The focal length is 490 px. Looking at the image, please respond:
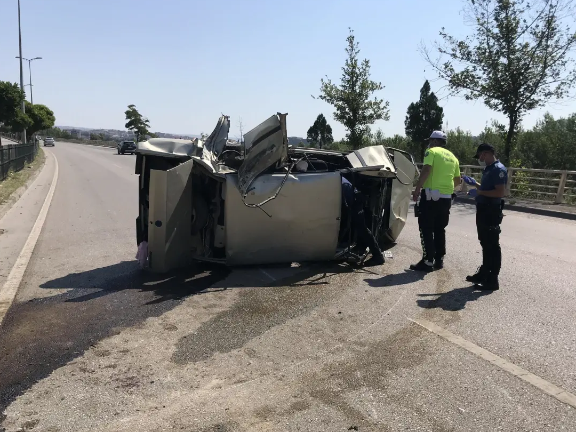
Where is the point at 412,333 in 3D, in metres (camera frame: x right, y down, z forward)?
(1.14, 1.07, 4.43)

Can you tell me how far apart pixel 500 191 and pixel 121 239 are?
614 cm

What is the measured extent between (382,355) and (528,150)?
30916 millimetres

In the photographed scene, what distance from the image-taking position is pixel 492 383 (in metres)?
3.50

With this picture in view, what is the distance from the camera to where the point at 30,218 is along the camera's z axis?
1103 cm

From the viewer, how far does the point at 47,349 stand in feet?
13.3

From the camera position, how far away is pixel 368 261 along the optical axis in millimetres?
6946

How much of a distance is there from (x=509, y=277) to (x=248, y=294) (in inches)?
135

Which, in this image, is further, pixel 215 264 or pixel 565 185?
pixel 565 185

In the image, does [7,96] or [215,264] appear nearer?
[215,264]

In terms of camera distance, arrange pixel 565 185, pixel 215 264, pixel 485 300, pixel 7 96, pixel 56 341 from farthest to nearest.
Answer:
1. pixel 7 96
2. pixel 565 185
3. pixel 215 264
4. pixel 485 300
5. pixel 56 341

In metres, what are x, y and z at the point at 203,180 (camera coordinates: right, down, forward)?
(-1.07, -0.45, 6.20)

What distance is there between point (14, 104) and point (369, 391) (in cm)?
2697

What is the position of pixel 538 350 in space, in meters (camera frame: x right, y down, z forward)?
(2.12, 1.13, 4.09)

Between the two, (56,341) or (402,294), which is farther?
(402,294)

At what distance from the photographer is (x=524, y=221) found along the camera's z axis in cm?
1206

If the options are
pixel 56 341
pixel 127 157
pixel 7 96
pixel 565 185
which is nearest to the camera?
pixel 56 341

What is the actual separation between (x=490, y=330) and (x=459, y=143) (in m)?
29.1

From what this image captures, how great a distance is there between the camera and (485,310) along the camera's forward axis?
16.6 feet

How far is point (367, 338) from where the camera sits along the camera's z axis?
4.31m

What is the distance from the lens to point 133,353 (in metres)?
4.01

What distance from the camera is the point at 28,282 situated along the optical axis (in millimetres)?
6021

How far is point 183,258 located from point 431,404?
149 inches
